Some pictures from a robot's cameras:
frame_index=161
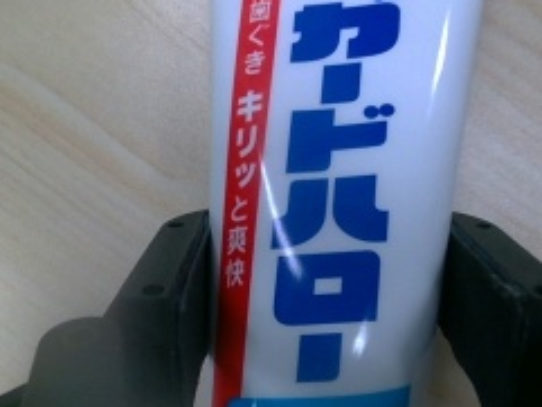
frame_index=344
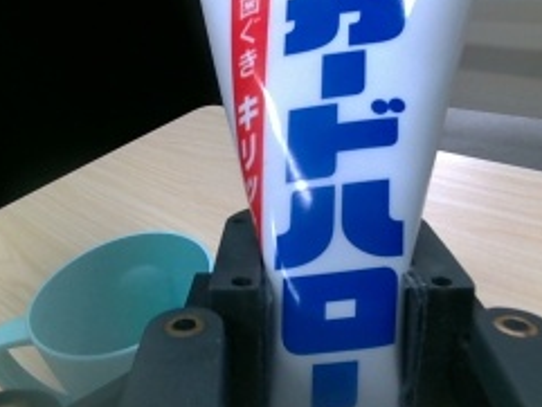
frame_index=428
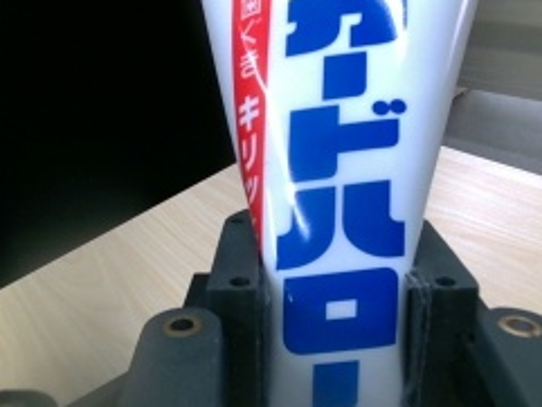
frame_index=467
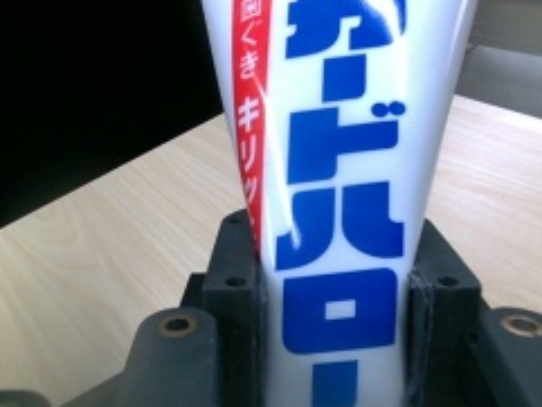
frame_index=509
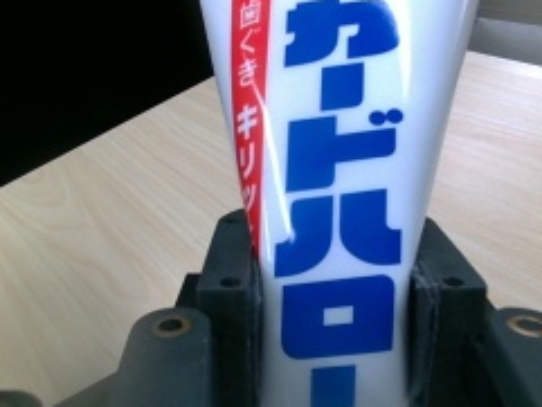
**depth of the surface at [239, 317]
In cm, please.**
approx. 7cm

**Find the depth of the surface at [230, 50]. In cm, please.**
approx. 8cm

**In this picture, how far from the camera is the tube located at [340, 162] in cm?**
approx. 8cm

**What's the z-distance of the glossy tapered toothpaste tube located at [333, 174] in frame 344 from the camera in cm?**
approx. 8cm

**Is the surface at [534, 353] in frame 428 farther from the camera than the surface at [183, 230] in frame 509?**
nope

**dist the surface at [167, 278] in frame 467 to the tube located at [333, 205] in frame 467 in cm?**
approx. 26cm

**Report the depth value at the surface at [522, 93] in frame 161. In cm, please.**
approx. 11cm

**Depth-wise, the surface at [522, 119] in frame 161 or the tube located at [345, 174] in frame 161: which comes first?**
the tube located at [345, 174] in frame 161

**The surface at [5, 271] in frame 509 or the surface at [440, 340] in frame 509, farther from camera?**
the surface at [5, 271] in frame 509

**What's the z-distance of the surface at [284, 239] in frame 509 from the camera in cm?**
approx. 8cm

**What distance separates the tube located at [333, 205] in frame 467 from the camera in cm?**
approx. 8cm

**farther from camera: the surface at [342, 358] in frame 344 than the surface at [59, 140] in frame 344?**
nope

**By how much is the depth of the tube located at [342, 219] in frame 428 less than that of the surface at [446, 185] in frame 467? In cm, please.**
27cm

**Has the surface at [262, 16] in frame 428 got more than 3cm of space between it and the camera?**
yep

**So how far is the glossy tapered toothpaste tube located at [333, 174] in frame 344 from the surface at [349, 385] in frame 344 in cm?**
approx. 4cm

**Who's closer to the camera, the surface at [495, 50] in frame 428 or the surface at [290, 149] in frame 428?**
the surface at [290, 149] in frame 428

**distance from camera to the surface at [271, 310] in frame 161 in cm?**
approx. 7cm

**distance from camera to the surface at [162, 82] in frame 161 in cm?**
approx. 12cm

